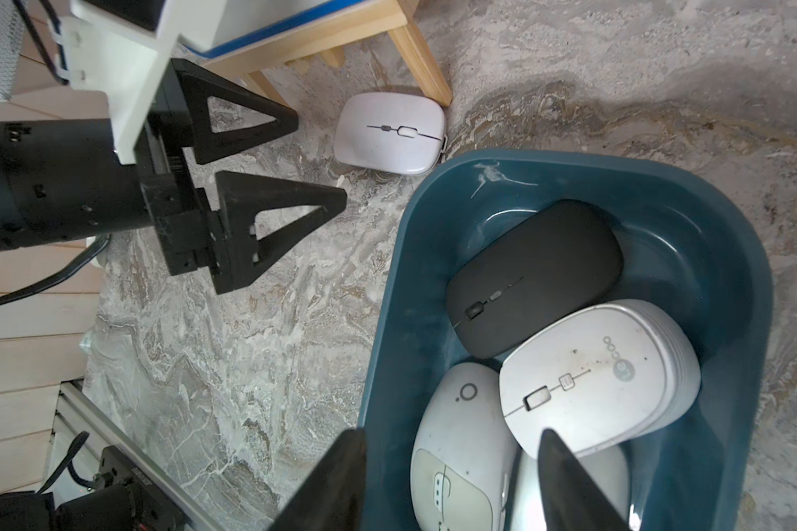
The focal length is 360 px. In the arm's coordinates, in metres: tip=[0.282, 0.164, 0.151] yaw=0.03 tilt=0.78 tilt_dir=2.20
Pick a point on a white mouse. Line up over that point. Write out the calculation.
White mouse: at (466, 446)
Going straight down, the gripper lands at: (551, 377)
Error right in the image: about -0.050 m
Error up in the image: about -0.040 m
Image right, in the arm's axes = (cos(yaw), sin(yaw)) = (cos(0.03), sin(0.03)) = (1.000, 0.030)
Image up, in the arm's axes = (-sin(yaw), cos(yaw)) = (-0.030, 1.000)
Move = error right * image right + error up * image up = -0.050 * (1.000, 0.030) + (-0.040) * (-0.030, 1.000) = (-0.049, -0.042) m
Goal = tip + move = (0.282, 0.164) + (-0.049, -0.042) = (0.233, 0.122) m
Distance to move = sqrt((-0.049)^2 + (-0.042)^2) = 0.065 m
Lined up to begin with (within 0.02 m)? 0.065 >= 0.02, so no
